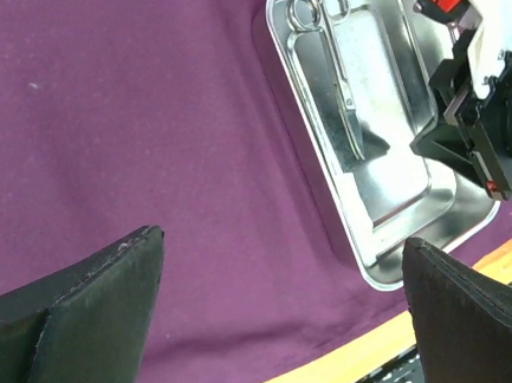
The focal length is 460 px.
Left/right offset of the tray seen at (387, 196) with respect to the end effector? 8.7 centimetres to the right.
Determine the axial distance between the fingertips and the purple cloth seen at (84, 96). About 14.3 centimetres.
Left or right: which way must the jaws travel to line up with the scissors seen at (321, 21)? Right.
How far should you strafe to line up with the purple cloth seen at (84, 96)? 12.7 centimetres to the left.
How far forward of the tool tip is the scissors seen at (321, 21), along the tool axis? About 24.7 centimetres.
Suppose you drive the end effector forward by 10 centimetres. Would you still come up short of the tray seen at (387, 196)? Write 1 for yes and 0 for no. 1
